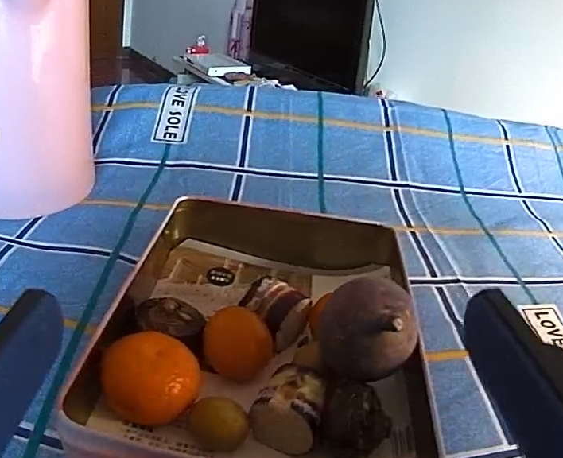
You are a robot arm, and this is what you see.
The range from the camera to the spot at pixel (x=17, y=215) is 13.7 inches.
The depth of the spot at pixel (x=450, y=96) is 62.7 inches.
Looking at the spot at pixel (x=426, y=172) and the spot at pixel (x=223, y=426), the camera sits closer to the spot at pixel (x=223, y=426).
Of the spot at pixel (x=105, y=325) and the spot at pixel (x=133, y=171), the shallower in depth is the spot at pixel (x=105, y=325).
